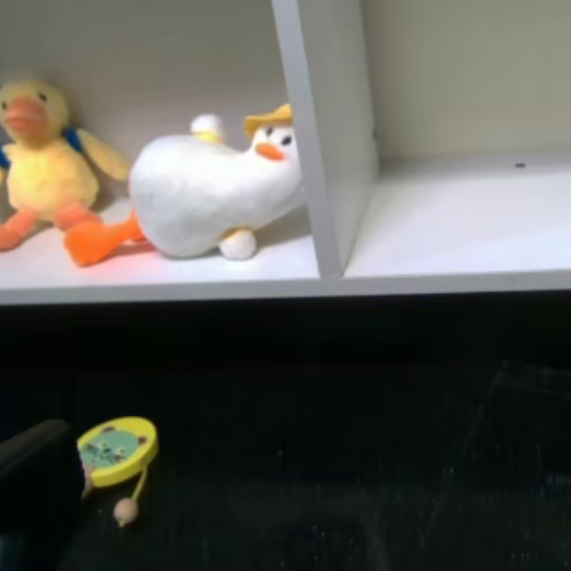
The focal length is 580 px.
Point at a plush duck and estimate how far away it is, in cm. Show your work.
Position in the image: (213, 192)
Opposite edges: (174, 136), (188, 257)
Size in pixels = √((188 - 174)² + (257 - 136)²) = 122 px
Physical size ≈ 7.6 cm
Distance from the camera = focal length × physical size / size in pixels = 580 × 7.6 / 122 = 36.1 cm
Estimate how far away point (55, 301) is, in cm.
35.8
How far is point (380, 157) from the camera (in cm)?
49.0
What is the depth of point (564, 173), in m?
0.421
